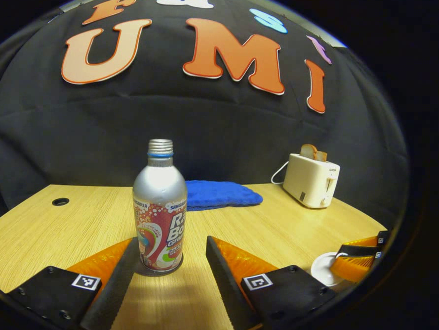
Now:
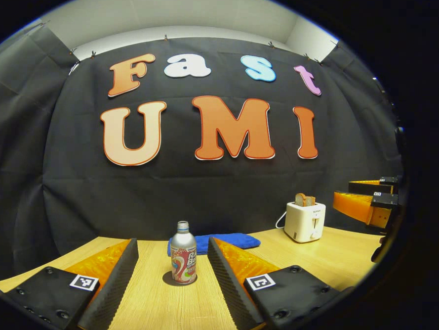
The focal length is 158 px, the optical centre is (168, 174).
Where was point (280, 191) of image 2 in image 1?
[285, 137]
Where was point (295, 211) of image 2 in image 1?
[307, 164]
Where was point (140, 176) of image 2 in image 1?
[103, 95]
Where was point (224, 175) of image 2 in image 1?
[220, 100]
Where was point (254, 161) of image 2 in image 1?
[260, 92]
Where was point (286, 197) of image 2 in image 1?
[290, 145]
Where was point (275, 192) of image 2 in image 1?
[279, 137]
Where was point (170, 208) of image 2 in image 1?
[142, 136]
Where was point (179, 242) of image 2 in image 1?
[151, 187]
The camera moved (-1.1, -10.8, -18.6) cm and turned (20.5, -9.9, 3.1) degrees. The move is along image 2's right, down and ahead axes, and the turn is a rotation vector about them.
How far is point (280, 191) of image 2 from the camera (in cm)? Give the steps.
Match in image 1: (285, 137)
Lens distortion: too large to triangulate
Depth ≈ 59.4 cm
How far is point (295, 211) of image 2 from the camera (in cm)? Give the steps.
Match in image 1: (307, 164)
Lens distortion: too large to triangulate
Depth ≈ 46.3 cm
